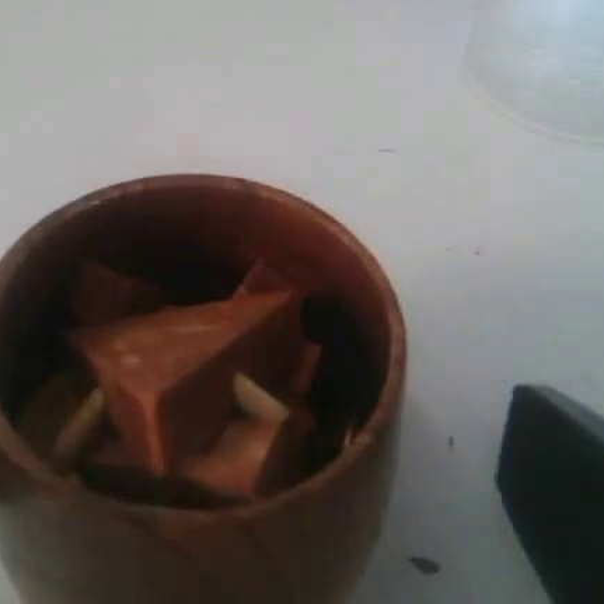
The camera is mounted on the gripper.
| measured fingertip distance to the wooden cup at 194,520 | 3cm |
